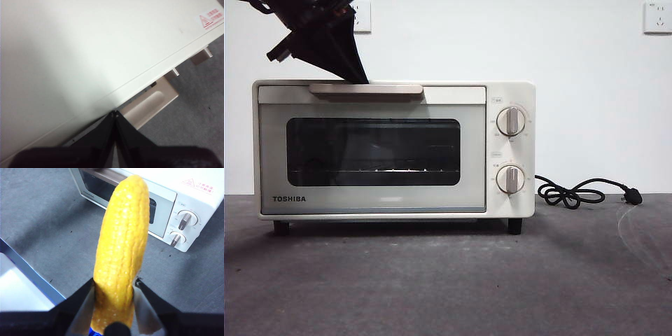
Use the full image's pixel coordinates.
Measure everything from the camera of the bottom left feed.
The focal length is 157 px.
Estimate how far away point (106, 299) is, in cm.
11.3
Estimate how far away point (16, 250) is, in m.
0.487
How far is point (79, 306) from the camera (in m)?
0.085
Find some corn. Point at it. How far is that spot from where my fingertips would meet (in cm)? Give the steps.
Where the fingertips would meet: at (114, 281), depth ~ 13.4 cm
Corn: at (122, 248), depth ~ 10.8 cm
Ahead = object depth - fingertip depth = 10.8 - 13.4 = -2.6 cm
Right of the fingertips ~ 0.6 cm
Down from the fingertips ~ -2.8 cm
Straight-line distance = sqrt(ahead**2 + right**2 + down**2) = sqrt((-2.6)**2 + 0.6**2 + (-2.8)**2) = 3.9 cm
